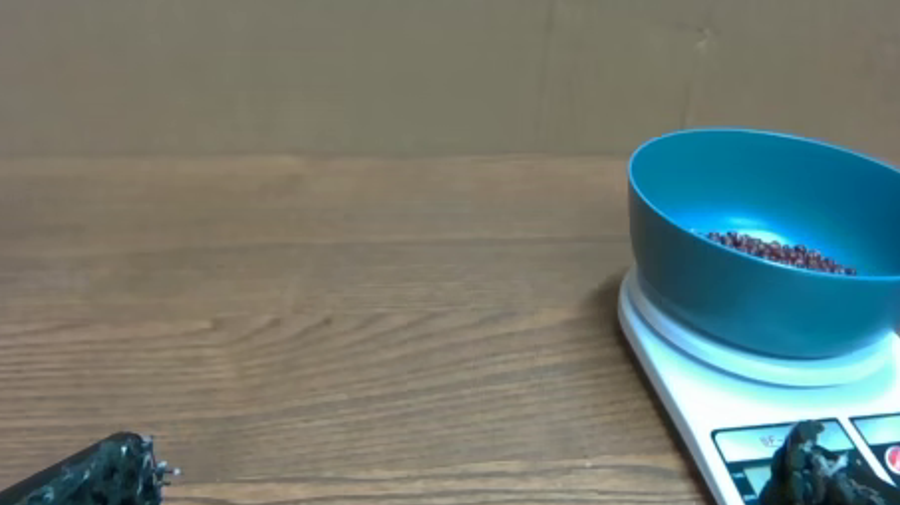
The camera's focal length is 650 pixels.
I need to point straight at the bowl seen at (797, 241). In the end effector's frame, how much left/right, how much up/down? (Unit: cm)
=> Go 20.5 cm to the right and 10.6 cm down.
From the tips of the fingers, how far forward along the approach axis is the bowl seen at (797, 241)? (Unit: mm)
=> Around 296 mm forward.
